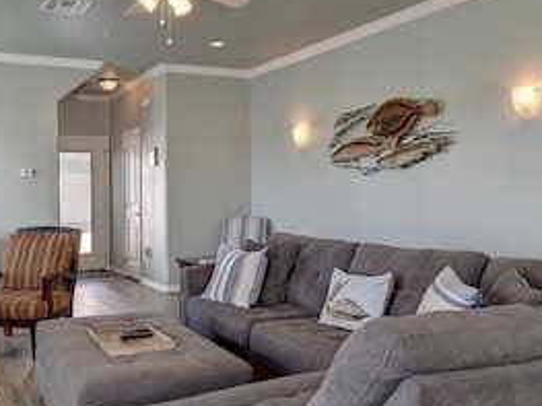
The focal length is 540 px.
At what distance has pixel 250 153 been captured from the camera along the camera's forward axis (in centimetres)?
691

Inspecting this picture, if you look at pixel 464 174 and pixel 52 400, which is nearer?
pixel 52 400

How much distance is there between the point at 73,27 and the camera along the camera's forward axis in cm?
462

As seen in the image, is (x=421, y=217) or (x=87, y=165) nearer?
(x=421, y=217)

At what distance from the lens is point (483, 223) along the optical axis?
4430 millimetres

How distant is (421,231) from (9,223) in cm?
401

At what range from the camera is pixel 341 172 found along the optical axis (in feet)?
18.3

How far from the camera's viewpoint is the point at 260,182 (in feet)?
22.2

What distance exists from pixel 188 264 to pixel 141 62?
267 centimetres

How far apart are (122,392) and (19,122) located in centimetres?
418

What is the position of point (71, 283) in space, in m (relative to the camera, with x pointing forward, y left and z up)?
(3.92, 1.54, -0.62)

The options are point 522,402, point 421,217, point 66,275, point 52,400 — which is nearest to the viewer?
point 522,402

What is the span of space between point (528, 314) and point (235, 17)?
3.78 metres

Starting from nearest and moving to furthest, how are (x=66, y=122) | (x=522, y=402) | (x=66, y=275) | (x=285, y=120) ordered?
(x=522, y=402)
(x=66, y=275)
(x=285, y=120)
(x=66, y=122)

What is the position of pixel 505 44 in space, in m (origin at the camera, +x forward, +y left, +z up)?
(4.27, -1.59, 1.11)

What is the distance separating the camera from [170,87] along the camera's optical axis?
6369 mm

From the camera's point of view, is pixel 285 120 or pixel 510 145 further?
pixel 285 120

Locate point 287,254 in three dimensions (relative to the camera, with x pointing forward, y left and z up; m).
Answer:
(4.05, -0.08, -0.38)

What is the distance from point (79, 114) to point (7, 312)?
16.8ft

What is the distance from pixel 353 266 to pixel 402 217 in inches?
59.0

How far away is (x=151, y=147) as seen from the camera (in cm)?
681

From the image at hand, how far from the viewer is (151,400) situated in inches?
87.6

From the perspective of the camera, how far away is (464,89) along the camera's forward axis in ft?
14.9
